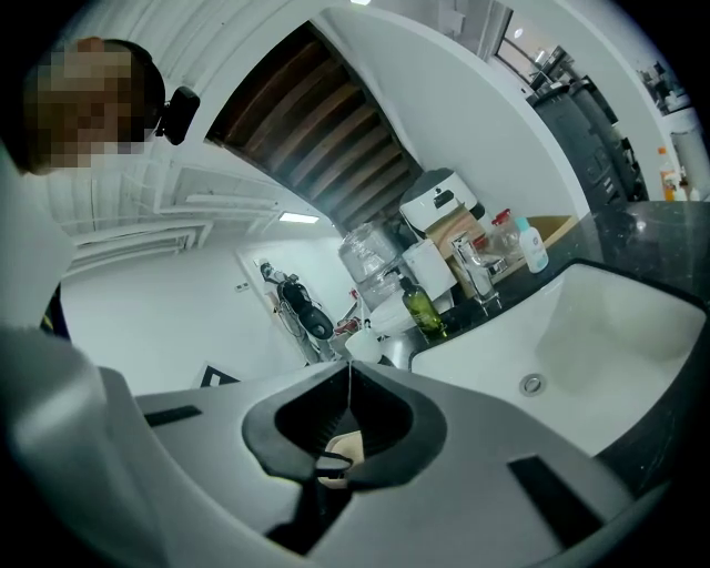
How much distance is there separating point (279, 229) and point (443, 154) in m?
3.10

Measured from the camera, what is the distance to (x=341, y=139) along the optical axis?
4.475 feet

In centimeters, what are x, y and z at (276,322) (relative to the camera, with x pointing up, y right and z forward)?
(-60.0, -108.9, 220.8)

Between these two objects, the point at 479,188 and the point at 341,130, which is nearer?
the point at 479,188

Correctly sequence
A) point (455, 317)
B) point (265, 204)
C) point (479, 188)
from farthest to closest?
point (265, 204)
point (479, 188)
point (455, 317)

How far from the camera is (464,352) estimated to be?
28.5 cm

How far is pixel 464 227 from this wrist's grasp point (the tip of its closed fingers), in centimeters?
109.9

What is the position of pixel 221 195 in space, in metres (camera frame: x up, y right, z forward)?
(0.960, -1.515, 1.503)

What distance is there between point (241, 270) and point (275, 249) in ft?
2.87

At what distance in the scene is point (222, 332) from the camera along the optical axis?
1.57 metres

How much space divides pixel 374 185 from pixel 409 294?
2.06 meters

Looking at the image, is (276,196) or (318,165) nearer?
(318,165)

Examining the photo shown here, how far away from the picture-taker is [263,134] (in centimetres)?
111.3

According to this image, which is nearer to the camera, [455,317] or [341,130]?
[455,317]

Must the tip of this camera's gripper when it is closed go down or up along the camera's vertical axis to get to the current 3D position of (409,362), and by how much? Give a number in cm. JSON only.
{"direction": "down", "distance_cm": 13.1}

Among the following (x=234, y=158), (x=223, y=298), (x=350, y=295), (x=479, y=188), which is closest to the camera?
(x=479, y=188)

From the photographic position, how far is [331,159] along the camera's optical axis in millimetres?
1583

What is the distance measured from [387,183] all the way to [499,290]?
2050 millimetres

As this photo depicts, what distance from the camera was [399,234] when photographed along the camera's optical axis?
2018 millimetres

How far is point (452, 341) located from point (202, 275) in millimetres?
2472

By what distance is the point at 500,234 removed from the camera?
2.549 feet

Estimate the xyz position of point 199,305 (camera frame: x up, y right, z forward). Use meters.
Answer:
(-0.291, -1.739, 1.479)

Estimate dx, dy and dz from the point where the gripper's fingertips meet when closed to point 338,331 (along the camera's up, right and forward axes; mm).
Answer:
(-412, -130, 1369)

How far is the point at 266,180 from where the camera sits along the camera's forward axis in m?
1.80

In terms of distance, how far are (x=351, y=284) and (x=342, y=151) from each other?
10.306 ft

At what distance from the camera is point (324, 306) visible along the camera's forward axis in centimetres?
313.0

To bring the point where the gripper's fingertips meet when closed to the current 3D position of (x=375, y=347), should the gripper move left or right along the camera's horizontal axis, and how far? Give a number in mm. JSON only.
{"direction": "right", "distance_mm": 61}
